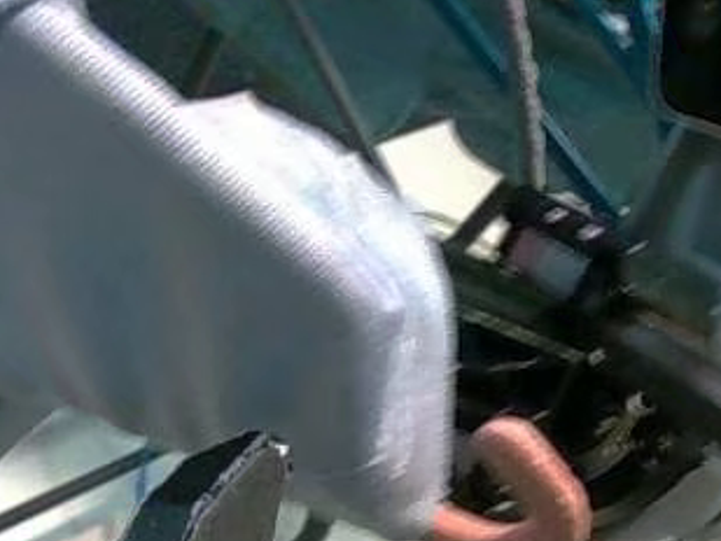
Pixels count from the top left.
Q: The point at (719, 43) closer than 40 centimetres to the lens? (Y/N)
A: Y
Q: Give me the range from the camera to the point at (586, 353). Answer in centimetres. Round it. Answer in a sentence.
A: Seen from the camera, the point at (586, 353) lies at a depth of 19 centimetres.
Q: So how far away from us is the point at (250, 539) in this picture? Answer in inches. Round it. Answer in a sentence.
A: The camera sees the point at (250, 539) at a depth of 4 inches.
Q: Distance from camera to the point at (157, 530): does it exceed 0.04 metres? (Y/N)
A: Y
